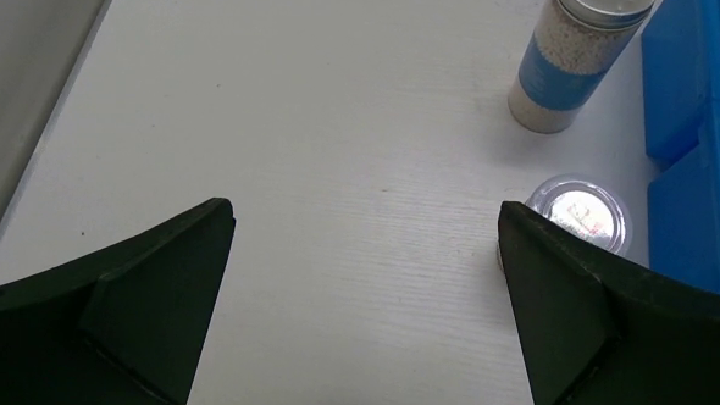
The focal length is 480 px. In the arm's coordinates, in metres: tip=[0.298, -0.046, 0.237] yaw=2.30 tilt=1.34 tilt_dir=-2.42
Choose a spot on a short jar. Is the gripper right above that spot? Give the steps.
Short jar: at (582, 211)
Going straight down, the gripper lands at: (372, 314)
Offset right in the picture ≈ 0.124 m
Offset up in the picture ≈ 0.044 m
Picture right, in the arm's axes = (cos(yaw), sin(yaw)) = (cos(2.30), sin(2.30)) = (-0.666, 0.746)
Picture up, in the arm's axes = (-sin(yaw), cos(yaw)) = (-0.746, -0.666)
Move = offset right · picture right + offset up · picture up = 0.124 · (-0.666, 0.746) + 0.044 · (-0.746, -0.666) = (-0.115, 0.063) m
Goal = tip + move = (0.298, -0.046) + (-0.115, 0.063) = (0.183, 0.017) m
Distance to move = √((-0.115)² + 0.063²) = 0.131 m
Lined up (within 0.02 m)? 0.131 ≥ 0.02, so no
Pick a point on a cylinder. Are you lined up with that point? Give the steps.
Cylinder: at (585, 43)
Going straight down, the gripper lands at: (372, 314)
Offset right in the picture ≈ 0.132 m
Offset up in the picture ≈ 0.143 m
Picture right, in the arm's axes = (cos(yaw), sin(yaw)) = (cos(2.30), sin(2.30)) = (-0.666, 0.746)
Picture up, in the arm's axes = (-sin(yaw), cos(yaw)) = (-0.746, -0.666)
Move = offset right · picture right + offset up · picture up = 0.132 · (-0.666, 0.746) + 0.143 · (-0.746, -0.666) = (-0.195, 0.003) m
Goal = tip + move = (0.298, -0.046) + (-0.195, 0.003) = (0.103, -0.043) m
Distance to move = √((-0.195)² + 0.003²) = 0.195 m
Lined up (within 0.02 m)? 0.195 ≥ 0.02, so no
